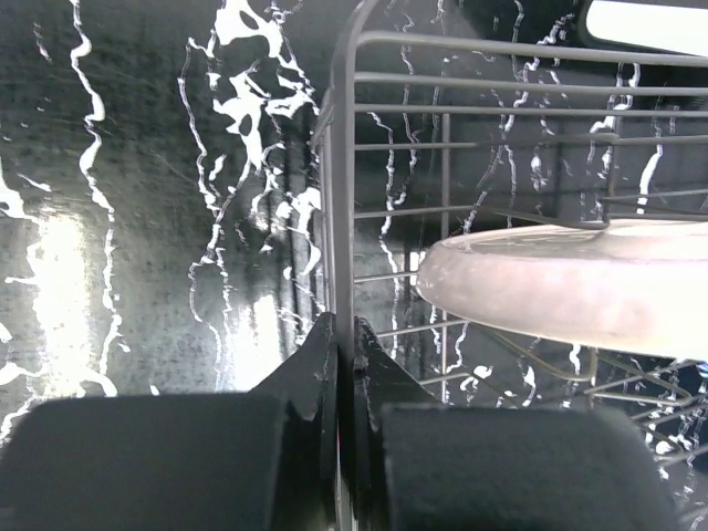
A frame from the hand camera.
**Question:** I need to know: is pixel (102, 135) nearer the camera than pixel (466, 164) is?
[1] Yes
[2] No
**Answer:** 1

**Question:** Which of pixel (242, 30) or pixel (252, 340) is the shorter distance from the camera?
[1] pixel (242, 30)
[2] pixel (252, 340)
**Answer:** 1

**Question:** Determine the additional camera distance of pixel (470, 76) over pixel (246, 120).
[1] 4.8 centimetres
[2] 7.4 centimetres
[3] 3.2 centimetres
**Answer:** 3

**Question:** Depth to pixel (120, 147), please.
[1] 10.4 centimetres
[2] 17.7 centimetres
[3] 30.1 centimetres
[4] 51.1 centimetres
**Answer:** 2

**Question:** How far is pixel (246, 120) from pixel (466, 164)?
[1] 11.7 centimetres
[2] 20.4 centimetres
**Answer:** 1

